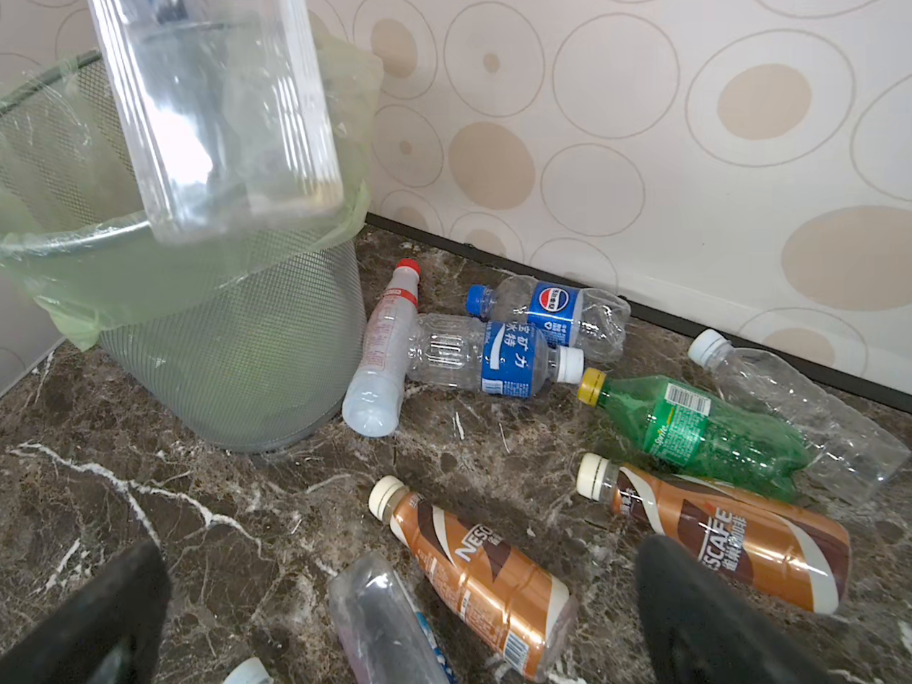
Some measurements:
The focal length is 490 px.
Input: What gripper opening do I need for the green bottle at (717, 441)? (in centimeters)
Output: Around 6.0cm, I'd say.
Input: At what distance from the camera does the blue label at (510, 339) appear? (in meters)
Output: Somewhere near 0.436m.
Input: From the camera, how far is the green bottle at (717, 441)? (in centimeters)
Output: Estimated at 36.8cm.
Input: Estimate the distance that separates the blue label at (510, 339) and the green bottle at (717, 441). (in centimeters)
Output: Looks like 17.0cm.
